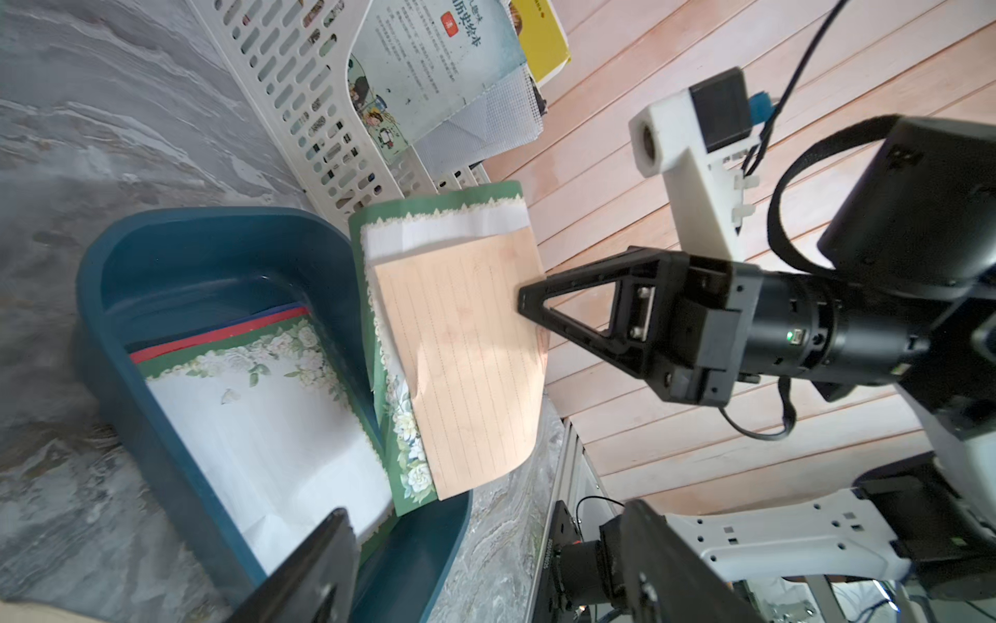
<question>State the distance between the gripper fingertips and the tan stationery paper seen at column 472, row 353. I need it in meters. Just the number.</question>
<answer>0.106</answer>
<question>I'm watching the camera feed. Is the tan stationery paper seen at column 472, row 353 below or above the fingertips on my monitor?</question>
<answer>above</answer>
